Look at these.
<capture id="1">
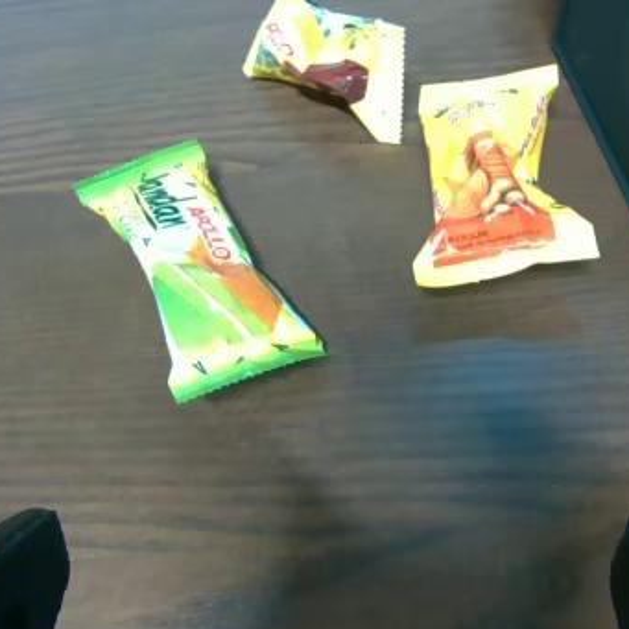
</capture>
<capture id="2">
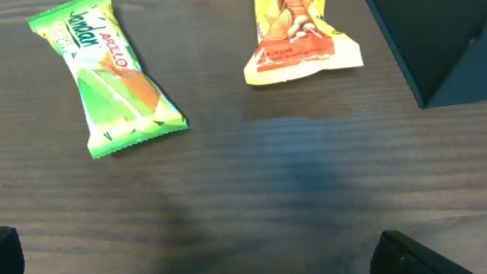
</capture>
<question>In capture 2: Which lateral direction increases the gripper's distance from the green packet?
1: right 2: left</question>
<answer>1: right</answer>
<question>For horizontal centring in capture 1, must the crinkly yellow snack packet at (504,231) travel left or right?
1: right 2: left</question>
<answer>2: left</answer>
